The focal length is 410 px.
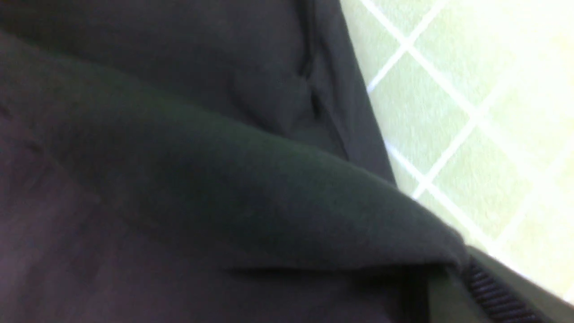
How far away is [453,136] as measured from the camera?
193 mm

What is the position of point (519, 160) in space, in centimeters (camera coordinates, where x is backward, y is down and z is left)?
(-20.0, -0.4, -11.0)

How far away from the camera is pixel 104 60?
0.168 meters

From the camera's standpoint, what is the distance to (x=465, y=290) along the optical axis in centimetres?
8.6

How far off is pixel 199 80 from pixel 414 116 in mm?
98

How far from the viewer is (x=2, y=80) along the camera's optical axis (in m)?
0.152

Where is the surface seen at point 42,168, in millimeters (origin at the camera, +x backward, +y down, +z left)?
(-162, 0, 100)

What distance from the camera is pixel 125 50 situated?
0.551 ft

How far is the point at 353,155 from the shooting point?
0.177 m

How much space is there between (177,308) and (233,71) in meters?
0.100

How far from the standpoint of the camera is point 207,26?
0.561ft

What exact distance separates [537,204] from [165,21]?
193 mm

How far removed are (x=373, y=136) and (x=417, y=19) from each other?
0.193 feet

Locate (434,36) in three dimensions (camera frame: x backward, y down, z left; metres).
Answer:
(-0.190, -0.062, -0.065)

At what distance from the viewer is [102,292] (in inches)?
6.30

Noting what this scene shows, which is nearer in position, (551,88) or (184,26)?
(184,26)

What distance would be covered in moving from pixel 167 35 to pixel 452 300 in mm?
146

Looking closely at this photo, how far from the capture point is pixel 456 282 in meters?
0.089

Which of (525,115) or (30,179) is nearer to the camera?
(30,179)

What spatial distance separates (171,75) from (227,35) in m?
0.029

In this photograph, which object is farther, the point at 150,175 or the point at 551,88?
the point at 551,88
